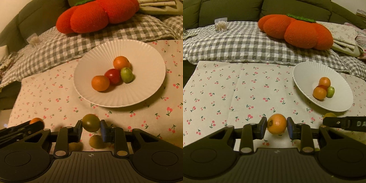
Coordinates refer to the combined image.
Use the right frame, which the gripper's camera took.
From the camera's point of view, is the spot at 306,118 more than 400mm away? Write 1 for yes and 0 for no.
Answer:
0
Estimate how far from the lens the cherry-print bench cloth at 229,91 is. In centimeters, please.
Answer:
Around 27.0cm
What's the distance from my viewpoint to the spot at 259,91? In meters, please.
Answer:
Around 0.286m
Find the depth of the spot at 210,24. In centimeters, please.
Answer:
Around 64.1cm
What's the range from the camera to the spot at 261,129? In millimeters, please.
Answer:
Around 108mm
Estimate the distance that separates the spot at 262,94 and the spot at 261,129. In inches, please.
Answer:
Around 6.9in
